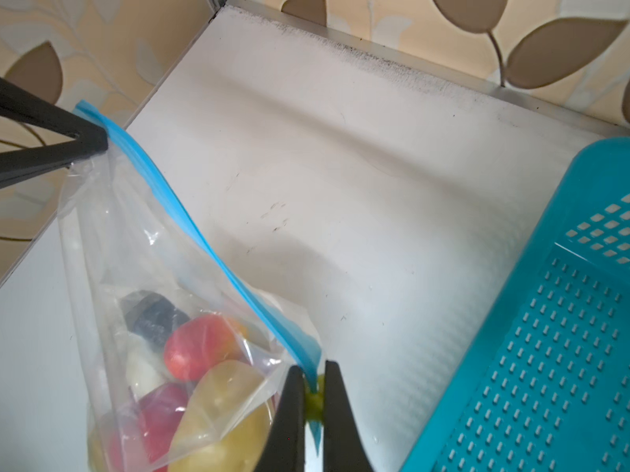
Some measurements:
The spot at pixel (x=251, y=223) is it farther from camera than the yellow slider at (x=314, y=402)? Answer: yep
How much further away from here is the spot at pixel (x=201, y=172) than the spot at pixel (x=501, y=166)? Answer: 7.1 cm
Determine whether the spot at pixel (x=403, y=352) is positioned at a distance of less than 20 cm from the camera. Answer: nope
What's the length of the vector from the spot at pixel (x=501, y=166) to the yellow slider at (x=314, y=402)? Answer: 33.2 cm
Tell me the distance between the camera and the spot at pixel (x=128, y=102). Answer: 47.3 cm
distance from camera to the spot at pixel (x=167, y=45)? Answer: 48.2 cm
Is the spot at pixel (x=369, y=125) less than 20 cm out from the lens? Answer: nope
